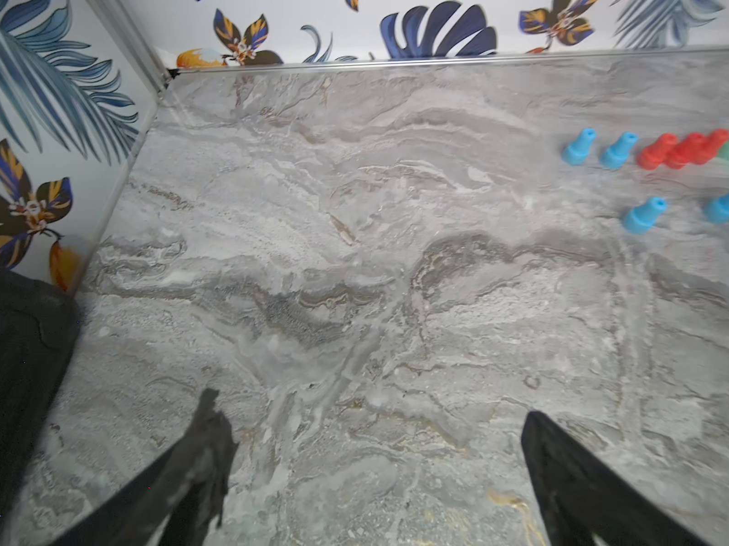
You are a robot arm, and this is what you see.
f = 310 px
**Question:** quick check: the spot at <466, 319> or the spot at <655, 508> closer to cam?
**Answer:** Of the spot at <655, 508> and the spot at <466, 319>, the one nearer the lens is the spot at <655, 508>.

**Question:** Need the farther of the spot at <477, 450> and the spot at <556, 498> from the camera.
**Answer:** Of the spot at <477, 450> and the spot at <556, 498>, the one with the larger depth is the spot at <477, 450>.

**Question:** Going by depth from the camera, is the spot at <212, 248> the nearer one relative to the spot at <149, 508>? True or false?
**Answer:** false

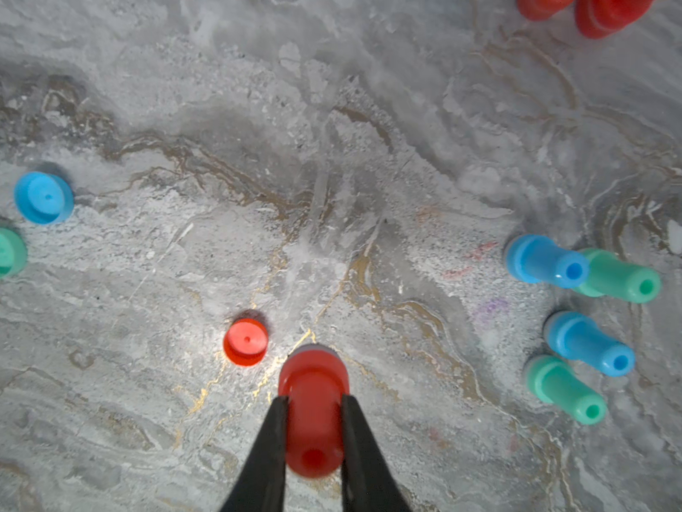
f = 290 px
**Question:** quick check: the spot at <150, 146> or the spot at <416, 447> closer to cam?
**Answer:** Of the spot at <416, 447> and the spot at <150, 146>, the one nearer the lens is the spot at <150, 146>.

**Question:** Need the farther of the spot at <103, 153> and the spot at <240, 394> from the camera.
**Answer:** Of the spot at <103, 153> and the spot at <240, 394>, the one with the larger depth is the spot at <240, 394>.

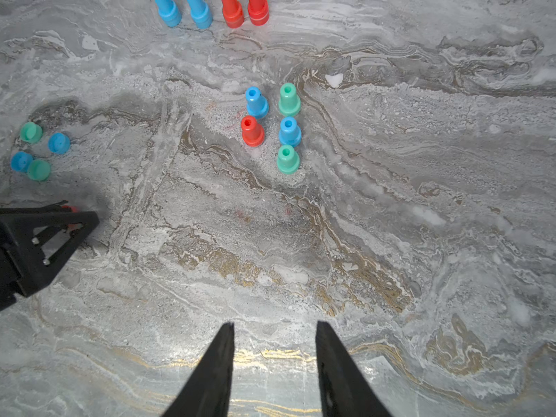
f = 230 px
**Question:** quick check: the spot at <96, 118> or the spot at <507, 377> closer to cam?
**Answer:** Of the spot at <507, 377> and the spot at <96, 118>, the one nearer the lens is the spot at <507, 377>.

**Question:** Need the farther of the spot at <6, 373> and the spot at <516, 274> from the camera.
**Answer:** Of the spot at <6, 373> and the spot at <516, 274>, the one with the larger depth is the spot at <6, 373>.

